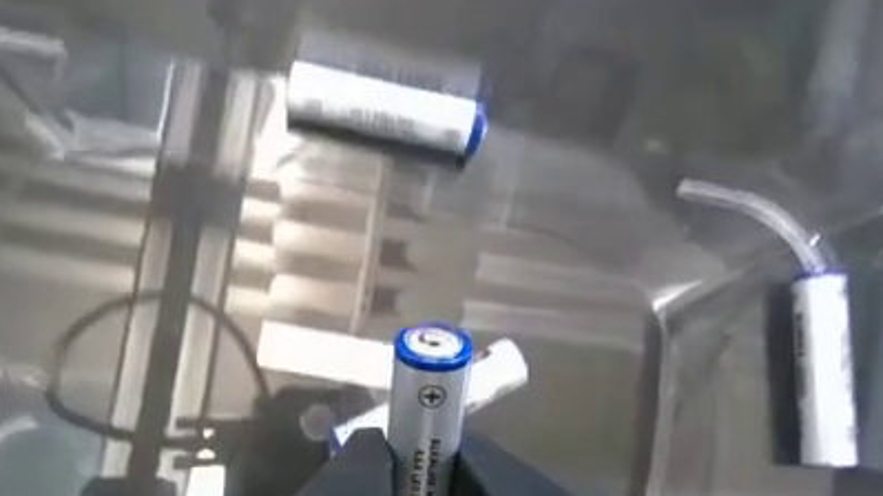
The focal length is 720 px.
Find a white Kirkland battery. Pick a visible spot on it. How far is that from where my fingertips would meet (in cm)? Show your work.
Where the fingertips would meet: at (420, 468), depth ≈ 11.0 cm
White Kirkland battery: at (822, 291), depth ≈ 16.9 cm
Ahead = object depth − fingertip depth = 16.9 − 11.0 = 5.9 cm
Right of the fingertips ≈ 10.1 cm
Down from the fingertips ≈ -3.1 cm
Total distance = √(ahead² + right² + down²) = √(5.9² + 10.1² + (-3.1)²) = 12.1 cm
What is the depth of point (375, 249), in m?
0.165
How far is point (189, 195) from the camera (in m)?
0.162
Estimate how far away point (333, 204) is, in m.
0.165
